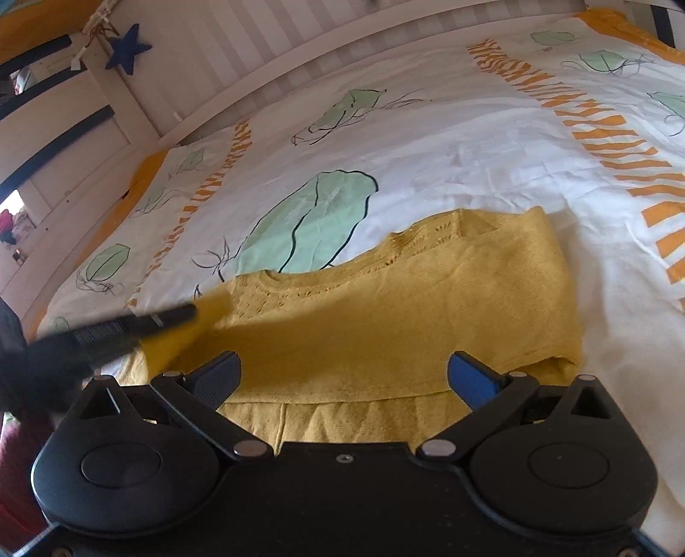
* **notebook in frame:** No.
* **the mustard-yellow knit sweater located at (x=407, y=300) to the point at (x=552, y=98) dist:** 40.4 centimeters.
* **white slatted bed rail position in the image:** (x=285, y=64)
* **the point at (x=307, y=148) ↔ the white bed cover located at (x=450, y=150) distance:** 37.1 centimeters.
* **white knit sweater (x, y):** Can't see any white knit sweater.
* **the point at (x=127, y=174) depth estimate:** 97.8 centimeters.
